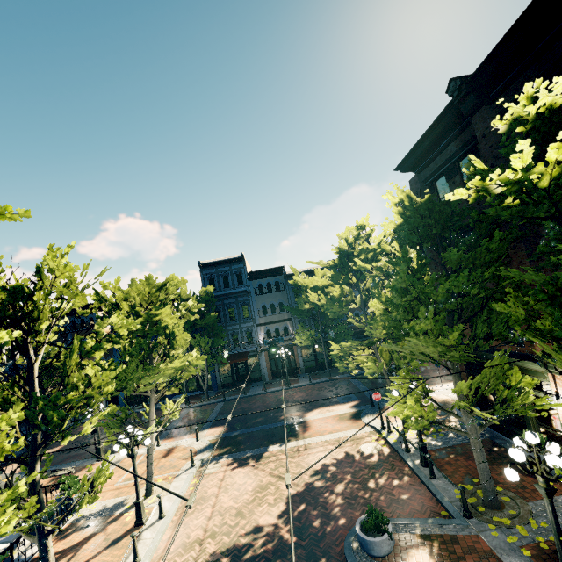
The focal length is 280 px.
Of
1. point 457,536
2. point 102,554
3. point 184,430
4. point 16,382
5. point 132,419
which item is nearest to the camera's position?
point 457,536

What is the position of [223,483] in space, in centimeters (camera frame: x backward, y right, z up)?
(-1301, -266, -937)

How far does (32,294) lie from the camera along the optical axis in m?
6.75

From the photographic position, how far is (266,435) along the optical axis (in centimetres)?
1730

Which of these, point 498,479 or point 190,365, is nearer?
point 498,479

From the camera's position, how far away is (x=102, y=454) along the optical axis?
17.8 metres

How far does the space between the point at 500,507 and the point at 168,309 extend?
44.4ft

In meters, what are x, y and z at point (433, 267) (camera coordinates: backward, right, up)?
(-14.88, 8.07, 0.72)

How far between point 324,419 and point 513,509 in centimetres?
1062

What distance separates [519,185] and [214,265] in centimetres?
3094

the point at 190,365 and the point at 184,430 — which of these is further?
the point at 184,430

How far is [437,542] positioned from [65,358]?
11.8m

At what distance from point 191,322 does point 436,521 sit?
24.7 meters

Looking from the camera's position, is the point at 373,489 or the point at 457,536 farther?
the point at 373,489

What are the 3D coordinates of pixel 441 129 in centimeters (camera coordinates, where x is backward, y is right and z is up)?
(-1215, 693, 655)

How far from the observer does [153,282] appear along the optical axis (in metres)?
13.0

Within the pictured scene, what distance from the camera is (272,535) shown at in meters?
9.45

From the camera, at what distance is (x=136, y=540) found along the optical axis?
10172 millimetres

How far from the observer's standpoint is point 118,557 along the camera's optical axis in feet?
31.5

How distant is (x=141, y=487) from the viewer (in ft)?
45.0

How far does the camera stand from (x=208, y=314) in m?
27.5

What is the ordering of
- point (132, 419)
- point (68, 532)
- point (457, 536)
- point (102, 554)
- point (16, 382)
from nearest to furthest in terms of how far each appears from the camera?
1. point (457, 536)
2. point (16, 382)
3. point (102, 554)
4. point (68, 532)
5. point (132, 419)

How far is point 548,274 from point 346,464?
35.6ft
